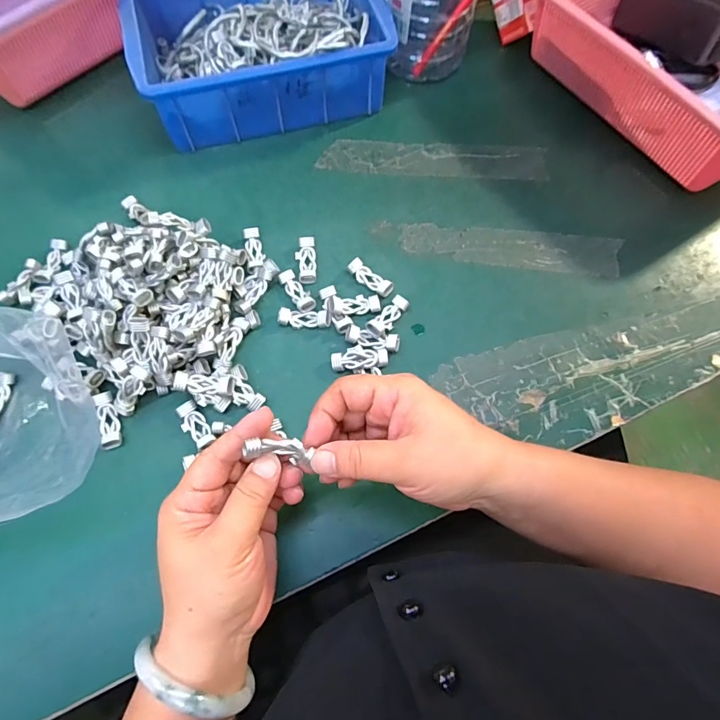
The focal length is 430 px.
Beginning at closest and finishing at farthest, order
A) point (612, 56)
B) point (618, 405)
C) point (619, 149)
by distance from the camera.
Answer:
point (618, 405)
point (612, 56)
point (619, 149)

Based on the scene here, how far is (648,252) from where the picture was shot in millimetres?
404

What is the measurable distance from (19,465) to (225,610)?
196 millimetres

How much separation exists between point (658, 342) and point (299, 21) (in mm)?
442

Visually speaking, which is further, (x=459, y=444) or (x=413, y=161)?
(x=413, y=161)

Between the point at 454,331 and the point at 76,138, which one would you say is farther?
the point at 76,138

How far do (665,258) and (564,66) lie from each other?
22.9cm

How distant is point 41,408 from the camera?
319 mm

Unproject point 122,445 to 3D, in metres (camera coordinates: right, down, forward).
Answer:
(-0.185, 0.067, 0.326)

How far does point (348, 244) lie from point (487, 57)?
300mm

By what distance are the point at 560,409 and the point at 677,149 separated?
273mm

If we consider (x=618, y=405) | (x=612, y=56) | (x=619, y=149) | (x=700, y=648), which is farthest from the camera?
(x=619, y=149)

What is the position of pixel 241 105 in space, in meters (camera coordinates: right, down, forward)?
(-0.114, -0.243, 0.415)

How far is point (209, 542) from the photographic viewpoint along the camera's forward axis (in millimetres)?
214

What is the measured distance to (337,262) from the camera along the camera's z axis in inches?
15.46

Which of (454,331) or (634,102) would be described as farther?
(634,102)

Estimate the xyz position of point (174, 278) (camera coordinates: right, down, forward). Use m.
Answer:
(-0.154, -0.066, 0.353)

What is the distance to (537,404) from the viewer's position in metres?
0.346

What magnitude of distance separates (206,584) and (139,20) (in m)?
0.511

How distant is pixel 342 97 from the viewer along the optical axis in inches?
17.26

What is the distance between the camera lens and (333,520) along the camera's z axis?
1.015 feet

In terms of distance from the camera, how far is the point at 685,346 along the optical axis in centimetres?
36.8

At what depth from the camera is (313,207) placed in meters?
0.418
